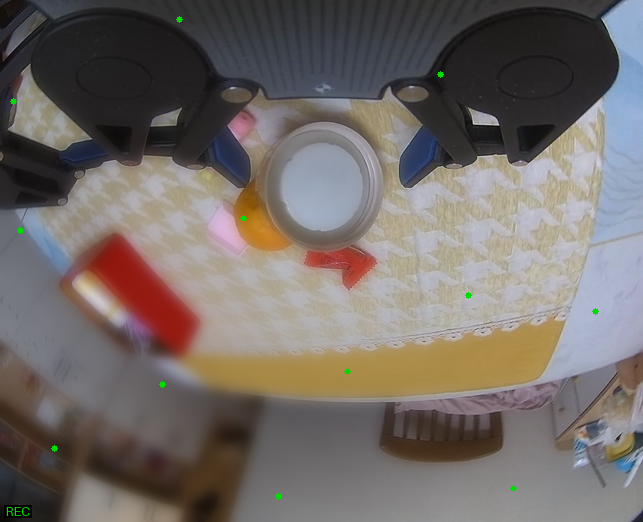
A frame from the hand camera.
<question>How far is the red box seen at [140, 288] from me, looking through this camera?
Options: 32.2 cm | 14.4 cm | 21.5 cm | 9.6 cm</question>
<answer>32.2 cm</answer>
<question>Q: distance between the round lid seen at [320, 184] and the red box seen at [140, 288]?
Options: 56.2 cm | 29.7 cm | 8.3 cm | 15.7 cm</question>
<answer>29.7 cm</answer>
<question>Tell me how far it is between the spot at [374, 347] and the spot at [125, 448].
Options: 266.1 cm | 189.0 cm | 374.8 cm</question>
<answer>266.1 cm</answer>
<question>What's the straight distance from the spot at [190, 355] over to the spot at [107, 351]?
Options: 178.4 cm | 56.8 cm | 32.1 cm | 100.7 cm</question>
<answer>178.4 cm</answer>
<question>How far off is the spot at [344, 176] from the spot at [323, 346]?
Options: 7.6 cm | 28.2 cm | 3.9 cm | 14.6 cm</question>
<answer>28.2 cm</answer>
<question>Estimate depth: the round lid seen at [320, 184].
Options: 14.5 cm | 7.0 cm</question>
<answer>14.5 cm</answer>
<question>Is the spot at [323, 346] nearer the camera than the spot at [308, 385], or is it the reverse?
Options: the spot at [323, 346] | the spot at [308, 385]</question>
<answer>the spot at [323, 346]</answer>
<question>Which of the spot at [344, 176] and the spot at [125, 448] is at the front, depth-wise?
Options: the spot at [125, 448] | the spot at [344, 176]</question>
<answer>the spot at [344, 176]</answer>
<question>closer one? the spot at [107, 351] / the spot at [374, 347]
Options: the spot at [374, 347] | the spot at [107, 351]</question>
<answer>the spot at [374, 347]</answer>
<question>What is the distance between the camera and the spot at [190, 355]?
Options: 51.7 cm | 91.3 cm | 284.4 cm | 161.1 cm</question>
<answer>51.7 cm</answer>
